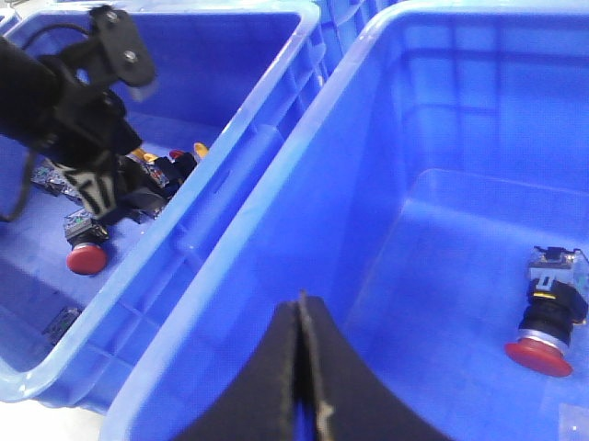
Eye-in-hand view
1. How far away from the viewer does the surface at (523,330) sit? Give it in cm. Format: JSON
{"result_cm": 28.0}
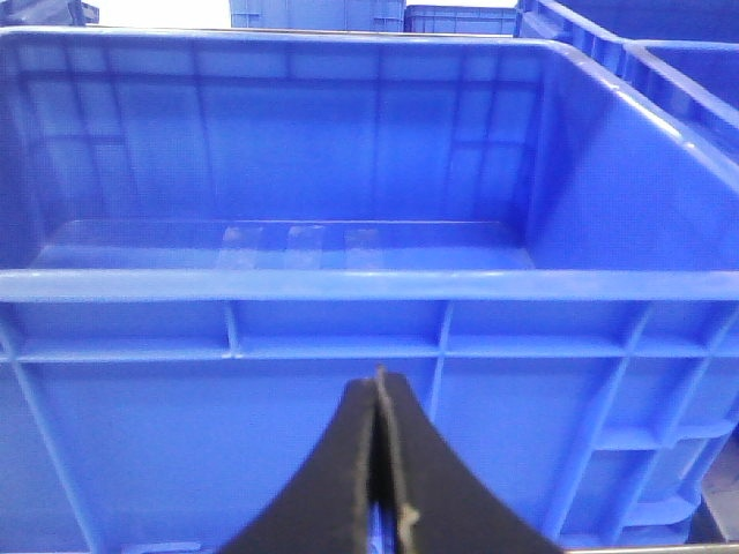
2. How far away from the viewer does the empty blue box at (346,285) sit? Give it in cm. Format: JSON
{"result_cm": 16.9}
